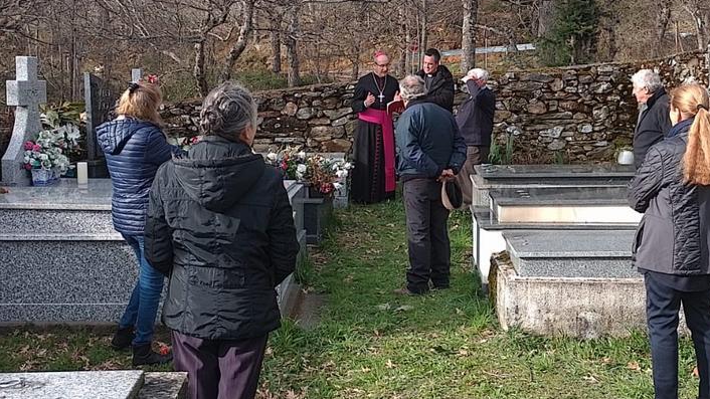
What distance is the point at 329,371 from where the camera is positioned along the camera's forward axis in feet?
16.9

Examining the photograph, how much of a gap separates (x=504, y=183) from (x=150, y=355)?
12.9 ft

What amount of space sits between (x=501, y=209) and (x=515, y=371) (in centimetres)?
206

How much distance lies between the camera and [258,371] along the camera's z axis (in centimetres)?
329

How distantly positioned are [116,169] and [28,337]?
149cm

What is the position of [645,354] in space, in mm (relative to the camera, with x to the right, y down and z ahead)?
(1712, 914, 5173)

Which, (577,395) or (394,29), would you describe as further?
(394,29)

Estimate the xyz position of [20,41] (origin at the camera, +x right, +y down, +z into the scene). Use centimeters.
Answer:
(-534, -253, 1433)

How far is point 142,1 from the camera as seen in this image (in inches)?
627

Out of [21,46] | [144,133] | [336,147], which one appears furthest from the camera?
[21,46]

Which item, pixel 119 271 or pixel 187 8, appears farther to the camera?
pixel 187 8

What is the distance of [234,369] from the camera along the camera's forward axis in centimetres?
323

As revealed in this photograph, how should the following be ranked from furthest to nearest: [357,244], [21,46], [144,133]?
1. [21,46]
2. [357,244]
3. [144,133]

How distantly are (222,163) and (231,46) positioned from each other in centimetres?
1564

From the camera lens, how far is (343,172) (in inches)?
367

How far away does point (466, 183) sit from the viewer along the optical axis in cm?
998

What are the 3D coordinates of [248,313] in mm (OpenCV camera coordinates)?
(-380, 408, 3210)

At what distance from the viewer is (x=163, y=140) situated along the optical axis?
5258 mm

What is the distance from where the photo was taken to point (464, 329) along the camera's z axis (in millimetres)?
5770

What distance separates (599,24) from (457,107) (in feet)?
12.2

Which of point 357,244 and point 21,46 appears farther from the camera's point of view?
point 21,46

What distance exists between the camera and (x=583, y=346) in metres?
5.29

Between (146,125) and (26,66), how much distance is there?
9.65 feet
